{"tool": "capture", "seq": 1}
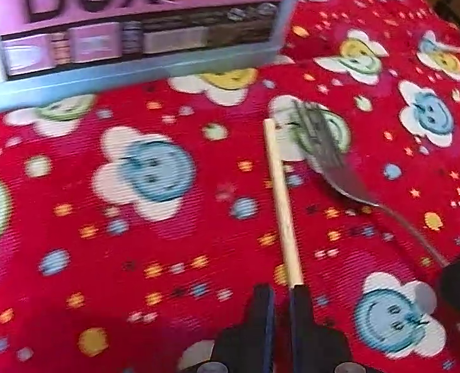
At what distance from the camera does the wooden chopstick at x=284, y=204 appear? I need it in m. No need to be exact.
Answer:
About 0.15 m
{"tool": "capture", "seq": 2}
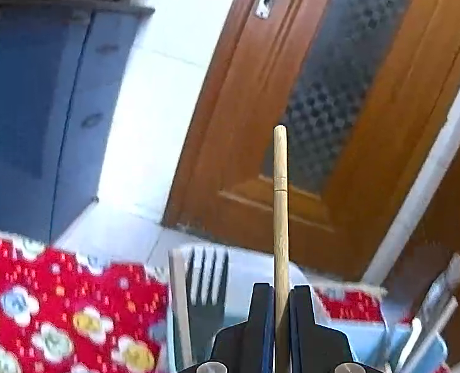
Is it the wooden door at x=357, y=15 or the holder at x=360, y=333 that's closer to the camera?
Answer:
The holder
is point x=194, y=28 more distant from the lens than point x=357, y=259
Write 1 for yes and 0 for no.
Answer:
0
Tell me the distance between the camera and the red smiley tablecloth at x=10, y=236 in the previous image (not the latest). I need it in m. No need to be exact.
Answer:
About 0.12 m
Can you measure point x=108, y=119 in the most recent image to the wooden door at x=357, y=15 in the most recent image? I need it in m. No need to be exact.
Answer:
About 0.95 m
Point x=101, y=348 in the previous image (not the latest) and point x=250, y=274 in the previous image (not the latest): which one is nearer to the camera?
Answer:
Point x=101, y=348 in the previous image (not the latest)
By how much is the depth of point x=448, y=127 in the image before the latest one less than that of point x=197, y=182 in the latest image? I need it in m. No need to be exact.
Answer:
1.29 m
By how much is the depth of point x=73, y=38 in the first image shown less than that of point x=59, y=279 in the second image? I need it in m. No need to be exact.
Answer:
0.22 m
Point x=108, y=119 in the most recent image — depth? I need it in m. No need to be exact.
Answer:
About 1.36 m
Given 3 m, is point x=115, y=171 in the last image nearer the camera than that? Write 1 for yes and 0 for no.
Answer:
1
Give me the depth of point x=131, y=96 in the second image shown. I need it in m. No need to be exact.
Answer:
About 1.37 m
